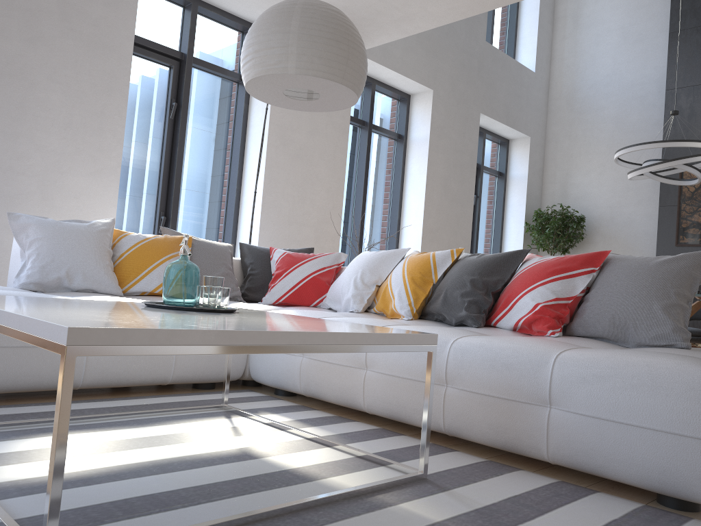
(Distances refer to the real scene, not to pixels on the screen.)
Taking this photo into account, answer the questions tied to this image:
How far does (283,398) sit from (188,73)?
11.1ft

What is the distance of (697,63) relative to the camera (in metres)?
7.37

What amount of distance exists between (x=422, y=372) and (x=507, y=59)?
698 cm

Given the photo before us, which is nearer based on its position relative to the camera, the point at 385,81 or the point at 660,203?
the point at 385,81

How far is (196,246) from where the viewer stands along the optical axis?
12.3ft

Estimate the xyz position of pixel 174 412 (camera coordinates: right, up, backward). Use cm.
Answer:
(-70, -59, -241)

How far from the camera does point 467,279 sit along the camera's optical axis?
2981 mm

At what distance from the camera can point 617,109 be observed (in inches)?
328

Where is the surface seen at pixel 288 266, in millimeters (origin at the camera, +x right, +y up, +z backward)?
(-399, -24, -3908)

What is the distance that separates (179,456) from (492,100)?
718 centimetres

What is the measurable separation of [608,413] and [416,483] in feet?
2.02

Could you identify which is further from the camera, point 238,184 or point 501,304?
point 238,184

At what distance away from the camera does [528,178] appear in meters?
8.73

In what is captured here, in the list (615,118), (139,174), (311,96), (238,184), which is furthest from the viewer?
(615,118)

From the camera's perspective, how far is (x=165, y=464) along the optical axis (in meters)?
1.75

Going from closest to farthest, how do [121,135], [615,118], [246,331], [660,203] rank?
[246,331], [121,135], [660,203], [615,118]

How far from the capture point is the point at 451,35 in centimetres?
735

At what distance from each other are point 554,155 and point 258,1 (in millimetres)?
5335

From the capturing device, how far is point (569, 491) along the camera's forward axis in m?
1.81

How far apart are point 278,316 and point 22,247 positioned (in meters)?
1.83

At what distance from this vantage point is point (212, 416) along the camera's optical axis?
7.90 feet

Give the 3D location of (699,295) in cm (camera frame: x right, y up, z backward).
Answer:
(284, -26, -493)

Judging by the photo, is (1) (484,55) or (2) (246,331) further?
(1) (484,55)
